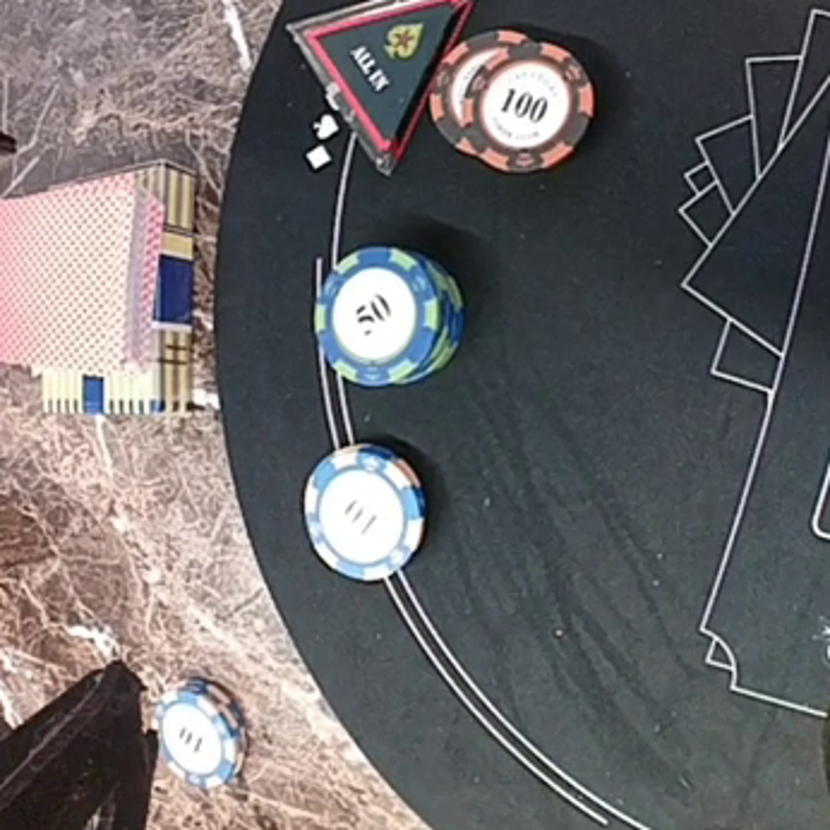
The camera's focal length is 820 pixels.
[INFO] left or right from the gripper to the blue-white chip at pixel (361, 490): left
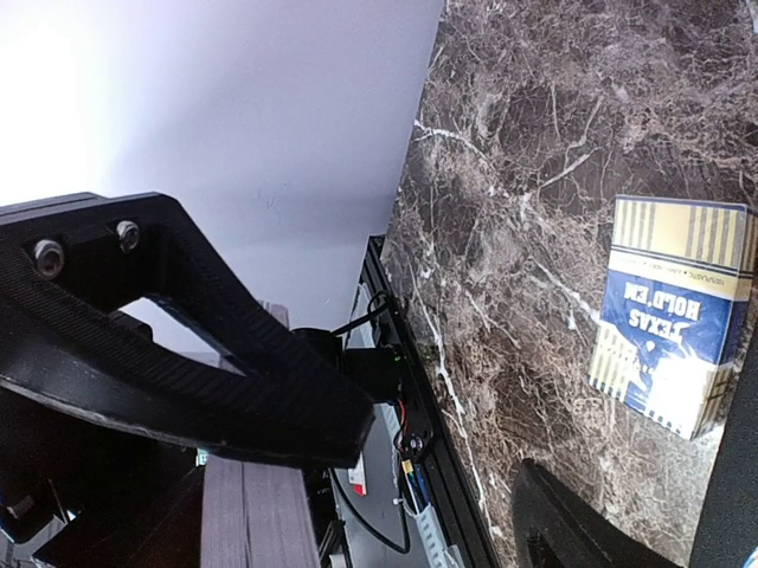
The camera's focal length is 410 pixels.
[INFO] left or right from the gripper to the blue-and-yellow card box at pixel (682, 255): right
